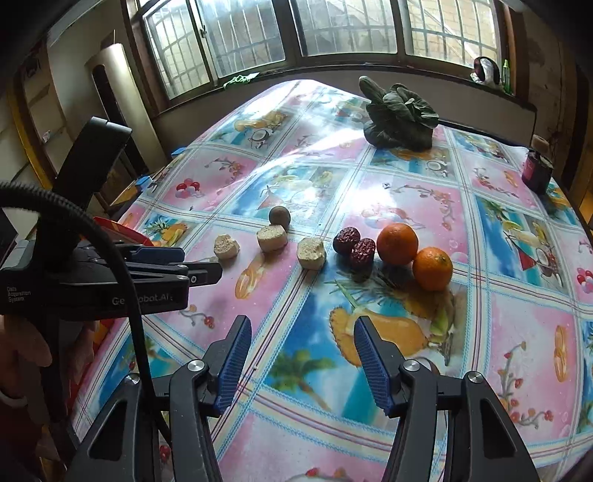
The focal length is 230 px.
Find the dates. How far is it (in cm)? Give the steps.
Position in the image: (354, 243)
Endpoints: (336, 252), (355, 228)
Apparent size = √((355 - 336)² + (252 - 228)²) = 31 px
Physical size ≈ 2.7 cm
Distance = focal length × physical size / apparent size = 230 × 2.7 / 31 = 20.0 cm
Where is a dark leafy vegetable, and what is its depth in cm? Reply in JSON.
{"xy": [400, 118], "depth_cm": 28.8}
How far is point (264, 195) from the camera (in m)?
0.28
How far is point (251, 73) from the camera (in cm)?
108.8
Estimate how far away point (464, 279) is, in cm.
15.7
